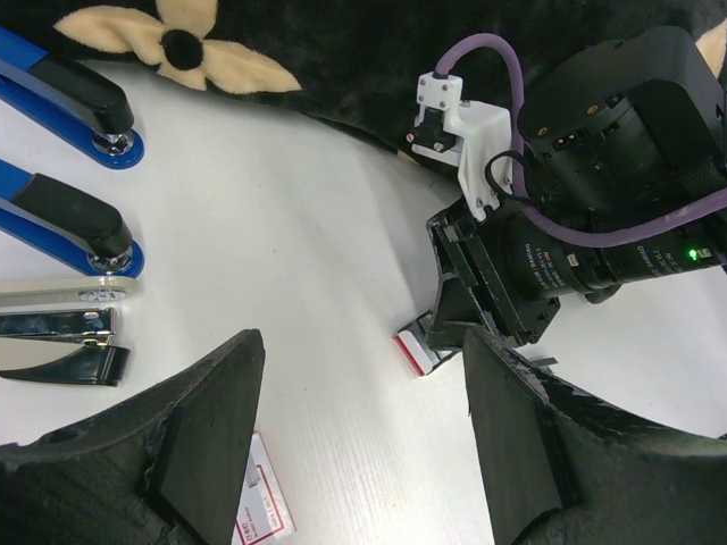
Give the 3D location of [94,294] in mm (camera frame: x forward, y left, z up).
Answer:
(325, 178, -15)

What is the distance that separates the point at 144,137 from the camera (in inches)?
15.24

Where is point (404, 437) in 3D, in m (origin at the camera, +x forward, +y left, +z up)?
(0.368, -0.031, -0.124)

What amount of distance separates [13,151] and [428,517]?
1.309 feet

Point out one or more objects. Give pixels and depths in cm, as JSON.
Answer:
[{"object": "open cream stapler", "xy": [5, 324], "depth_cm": 29.7}]

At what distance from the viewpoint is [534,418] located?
0.281 feet

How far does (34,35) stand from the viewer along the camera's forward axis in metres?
0.341

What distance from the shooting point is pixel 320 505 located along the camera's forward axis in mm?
333

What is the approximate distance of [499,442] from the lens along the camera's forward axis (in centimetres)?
10.8

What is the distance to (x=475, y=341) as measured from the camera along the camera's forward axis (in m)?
0.130

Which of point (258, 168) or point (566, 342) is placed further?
point (566, 342)

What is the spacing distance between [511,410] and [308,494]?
0.273 metres

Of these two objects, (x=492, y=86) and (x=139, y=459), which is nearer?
(x=139, y=459)

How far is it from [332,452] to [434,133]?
0.746 feet

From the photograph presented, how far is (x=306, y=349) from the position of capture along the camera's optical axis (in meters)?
0.368

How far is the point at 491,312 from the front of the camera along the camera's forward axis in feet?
1.000

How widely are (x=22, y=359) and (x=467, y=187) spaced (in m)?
0.281

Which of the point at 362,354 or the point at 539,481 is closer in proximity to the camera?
the point at 539,481
